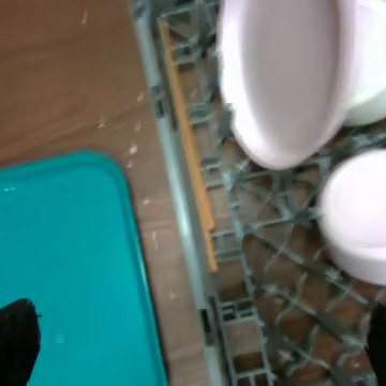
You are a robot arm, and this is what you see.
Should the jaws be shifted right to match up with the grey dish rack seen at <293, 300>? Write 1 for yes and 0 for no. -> 1
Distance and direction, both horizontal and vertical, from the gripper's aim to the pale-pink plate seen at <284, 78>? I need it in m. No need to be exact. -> Right by 0.07 m, up by 0.04 m.
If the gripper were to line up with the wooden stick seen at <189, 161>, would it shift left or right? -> Left.
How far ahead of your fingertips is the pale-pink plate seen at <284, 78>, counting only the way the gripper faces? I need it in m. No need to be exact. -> Around 0.23 m.
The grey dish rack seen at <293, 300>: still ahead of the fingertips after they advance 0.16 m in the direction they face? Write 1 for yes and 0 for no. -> 1
